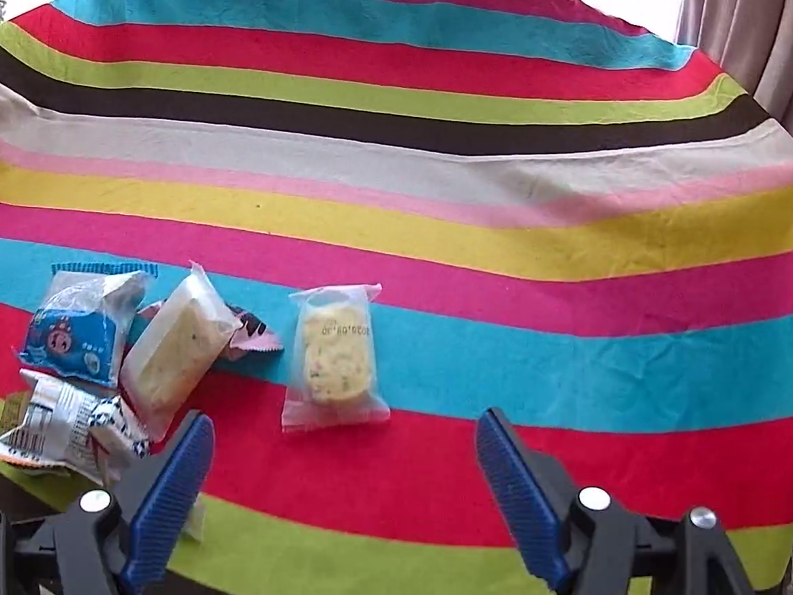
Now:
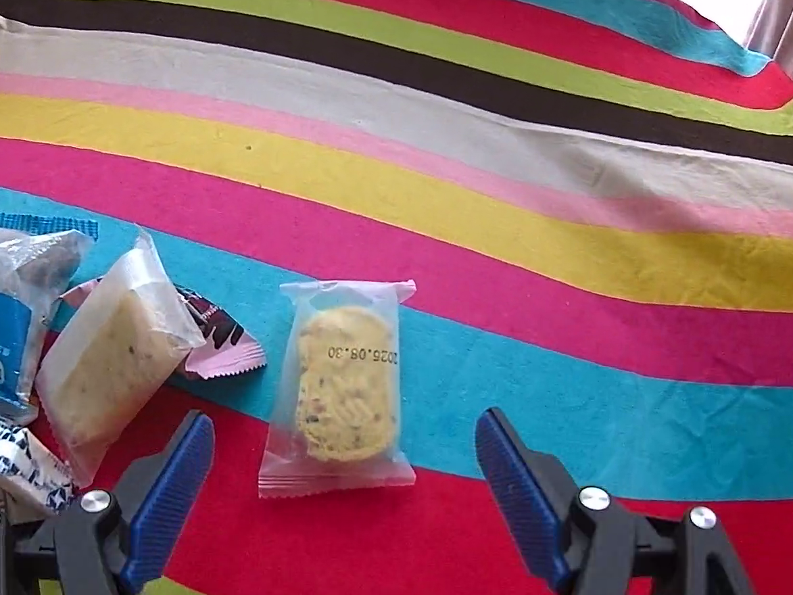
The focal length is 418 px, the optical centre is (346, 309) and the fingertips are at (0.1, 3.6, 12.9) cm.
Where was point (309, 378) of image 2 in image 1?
[311, 349]
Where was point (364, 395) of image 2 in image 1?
[348, 356]
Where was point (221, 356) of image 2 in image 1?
[253, 341]
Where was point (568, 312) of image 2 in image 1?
[508, 295]
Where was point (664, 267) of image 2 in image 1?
[592, 249]
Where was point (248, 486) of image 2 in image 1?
[274, 425]
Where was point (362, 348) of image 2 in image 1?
[344, 326]
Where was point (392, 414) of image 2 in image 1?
[369, 367]
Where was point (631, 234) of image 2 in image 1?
[562, 229]
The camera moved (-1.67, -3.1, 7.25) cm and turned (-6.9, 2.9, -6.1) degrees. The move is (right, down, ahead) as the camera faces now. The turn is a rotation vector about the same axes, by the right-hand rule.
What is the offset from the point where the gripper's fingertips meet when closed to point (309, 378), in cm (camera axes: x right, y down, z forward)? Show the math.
In image 1: (311, 349)
Lens distortion: small
Without the rotation = (311, 349) rotated by (6.9, -2.9, 6.1) degrees = (288, 294)
Parallax in y = 294 - 378 = -84 px
Pixels from centre = 294 - 309 = -15 px
Depth = (focal length * move down - pixels from centre * move ahead) / parallax = (418 * (-3.1) - (-15) * 7.25) / (-84) = (-1295.8 - (-108.75)) / (-84) = -1187.05 / (-84) = 14.1 cm
Right of the camera = (x - centre x) * depth / focal length = (309 - 346) * 14.1 / 418 = -1.2 cm
Down from the camera = (y - centre y) * depth / focal length = (378 - 309) * 14.1 / 418 = 2.3 cm
Offset = (right, down, depth) - fingertips = (-1.2, 2.3, 14.1) - (0.1, 3.6, 12.9) = (-1.3, -1.3, 1.2) cm
Between the fingers? no
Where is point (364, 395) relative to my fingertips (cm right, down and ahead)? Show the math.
In image 1: (348, 356)
Lens distortion: small
Without the rotation = (348, 356) rotated by (6.9, -2.9, 6.1) degrees = (325, 304)
Parallax in y = 304 - 395 = -91 px
Pixels from centre = 304 - 309 = -5 px
Depth = (focal length * move down - pixels from centre * move ahead) / parallax = (418 * (-3.1) - (-5) * 7.25) / (-91) = (-1295.8 - (-36.25)) / (-91) = -1259.55 / (-91) = 13.8 cm
Right of the camera = (x - centre x) * depth / focal length = (364 - 346) * 13.8 / 418 = 0.6 cm
Down from the camera = (y - centre y) * depth / focal length = (395 - 309) * 13.8 / 418 = 2.8 cm
Offset = (right, down, depth) - fingertips = (0.6, 2.8, 13.8) - (0.1, 3.6, 12.9) = (0.5, -0.8, 0.9) cm
Between the fingers? maybe
